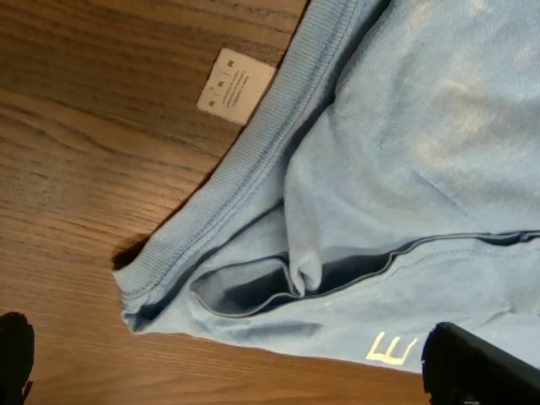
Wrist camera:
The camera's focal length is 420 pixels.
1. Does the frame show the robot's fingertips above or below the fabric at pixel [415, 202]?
Below.
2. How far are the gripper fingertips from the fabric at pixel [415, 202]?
13.6 centimetres.
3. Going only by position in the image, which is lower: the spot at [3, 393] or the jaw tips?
The spot at [3, 393].
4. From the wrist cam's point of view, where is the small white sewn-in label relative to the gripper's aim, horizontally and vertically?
Right by 0.4 centimetres; up by 3.9 centimetres.
